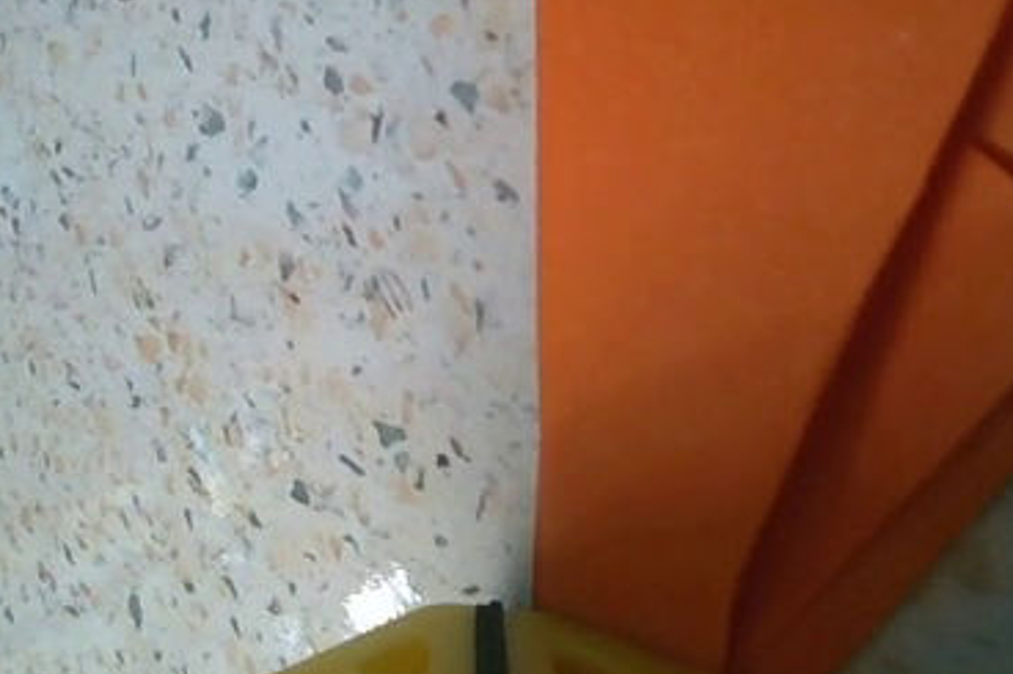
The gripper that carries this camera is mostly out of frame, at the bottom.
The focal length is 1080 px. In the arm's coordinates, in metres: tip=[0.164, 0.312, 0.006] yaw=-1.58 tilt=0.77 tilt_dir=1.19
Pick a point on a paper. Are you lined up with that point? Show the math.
Paper: at (807, 86)
Where the gripper would land if it went straight down: (514, 653)
Gap right in the picture ≈ 0.027 m
Gap up in the picture ≈ 0.049 m
Picture right, in the arm's axes = (cos(yaw), sin(yaw)) = (cos(-1.58), sin(-1.58)) = (-0.009, -1.000)
Picture up, in the arm's axes = (-sin(yaw), cos(yaw)) = (1.000, -0.009)
Move = gap right × picture right + gap up × picture up = 0.027 × (-0.009, -1.000) + 0.049 × (1.000, -0.009) = (0.049, -0.027) m
New position = tip + move = (0.164, 0.312) + (0.049, -0.027) = (0.213, 0.285) m
Distance to move = √(0.049² + (-0.027)²) = 0.056 m
Lined up (within 0.02 m)? 0.056 ≥ 0.02, so no
